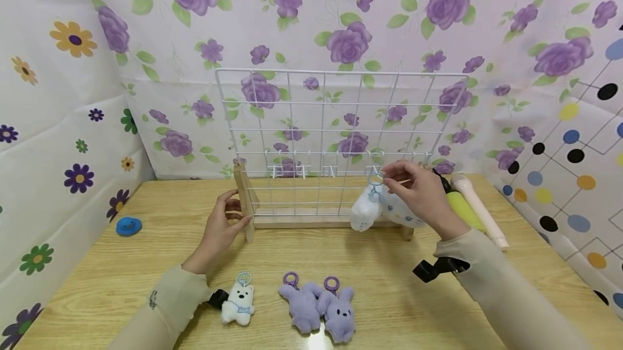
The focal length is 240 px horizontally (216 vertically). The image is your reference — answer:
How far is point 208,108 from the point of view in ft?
1.75

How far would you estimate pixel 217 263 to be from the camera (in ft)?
1.60

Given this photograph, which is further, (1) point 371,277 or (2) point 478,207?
(2) point 478,207

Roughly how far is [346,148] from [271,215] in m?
0.28

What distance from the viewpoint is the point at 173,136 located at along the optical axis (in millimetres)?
585

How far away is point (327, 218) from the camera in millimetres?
550

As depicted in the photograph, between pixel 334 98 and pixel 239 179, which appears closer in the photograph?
pixel 239 179

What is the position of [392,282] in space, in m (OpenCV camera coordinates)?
(0.154, 0.231, 0.465)

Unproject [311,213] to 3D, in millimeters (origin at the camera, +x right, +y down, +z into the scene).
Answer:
(-4, 97, 552)

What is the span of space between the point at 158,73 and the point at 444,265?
628mm

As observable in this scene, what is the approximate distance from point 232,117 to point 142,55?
19.9cm

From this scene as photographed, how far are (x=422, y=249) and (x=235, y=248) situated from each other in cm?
40.8

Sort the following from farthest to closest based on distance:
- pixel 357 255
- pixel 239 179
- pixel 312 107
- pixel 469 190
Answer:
pixel 469 190 > pixel 312 107 > pixel 357 255 > pixel 239 179

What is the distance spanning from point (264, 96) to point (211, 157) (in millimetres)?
237

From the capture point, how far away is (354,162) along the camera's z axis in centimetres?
68.8

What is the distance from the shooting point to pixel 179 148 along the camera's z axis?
0.61 m

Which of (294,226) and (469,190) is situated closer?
(294,226)

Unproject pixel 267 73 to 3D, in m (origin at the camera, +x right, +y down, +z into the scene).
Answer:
(-0.098, -0.242, 0.507)

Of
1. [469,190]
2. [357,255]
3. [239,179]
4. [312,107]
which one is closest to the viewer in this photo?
[239,179]

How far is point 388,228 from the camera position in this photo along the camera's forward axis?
56.2 cm

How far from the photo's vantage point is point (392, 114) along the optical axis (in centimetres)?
58.9

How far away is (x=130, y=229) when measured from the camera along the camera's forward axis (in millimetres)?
523

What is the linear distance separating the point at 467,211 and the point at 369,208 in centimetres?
30.8
